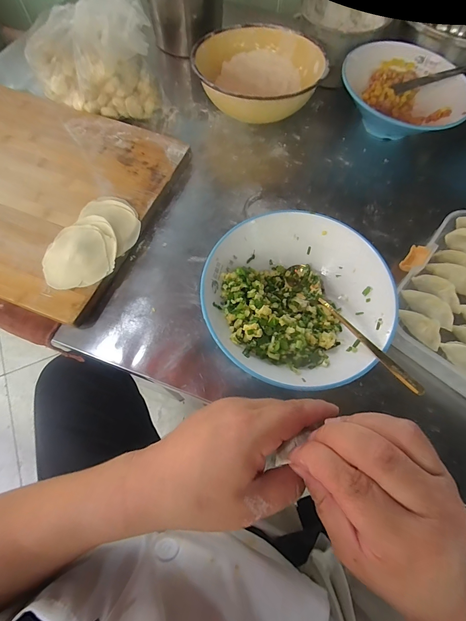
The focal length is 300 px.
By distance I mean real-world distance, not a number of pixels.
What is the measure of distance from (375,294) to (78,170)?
1.420 ft

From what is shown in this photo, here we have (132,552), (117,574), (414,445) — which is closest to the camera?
(414,445)

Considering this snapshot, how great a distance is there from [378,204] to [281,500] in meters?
0.42

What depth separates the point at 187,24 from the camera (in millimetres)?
567

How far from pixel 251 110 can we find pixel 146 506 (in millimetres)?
540

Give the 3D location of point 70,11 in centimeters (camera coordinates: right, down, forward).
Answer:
(-24.3, -44.7, 44.7)

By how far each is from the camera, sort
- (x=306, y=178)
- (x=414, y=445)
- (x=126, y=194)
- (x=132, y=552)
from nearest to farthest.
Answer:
(x=414, y=445) < (x=132, y=552) < (x=126, y=194) < (x=306, y=178)

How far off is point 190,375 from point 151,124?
1.427 ft

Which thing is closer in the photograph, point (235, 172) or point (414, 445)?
point (414, 445)

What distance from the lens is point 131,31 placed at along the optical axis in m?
0.43

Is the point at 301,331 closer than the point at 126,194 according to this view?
Yes

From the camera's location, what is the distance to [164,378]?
339mm

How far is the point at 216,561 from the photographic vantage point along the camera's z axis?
0.878 ft

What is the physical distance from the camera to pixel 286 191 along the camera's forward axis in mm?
451

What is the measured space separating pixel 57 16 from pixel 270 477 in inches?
26.85

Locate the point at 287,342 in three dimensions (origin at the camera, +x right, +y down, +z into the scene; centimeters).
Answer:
(5.4, 3.2, 30.1)

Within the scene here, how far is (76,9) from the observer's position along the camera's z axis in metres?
0.44

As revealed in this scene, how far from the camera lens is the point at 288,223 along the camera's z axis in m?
0.35

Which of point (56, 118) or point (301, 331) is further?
point (56, 118)

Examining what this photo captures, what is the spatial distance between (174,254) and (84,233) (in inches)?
4.39

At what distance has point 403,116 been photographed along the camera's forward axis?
1.707 ft

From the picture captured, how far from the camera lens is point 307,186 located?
1.500 ft

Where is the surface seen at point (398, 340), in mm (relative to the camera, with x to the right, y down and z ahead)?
(194, 35, 351)
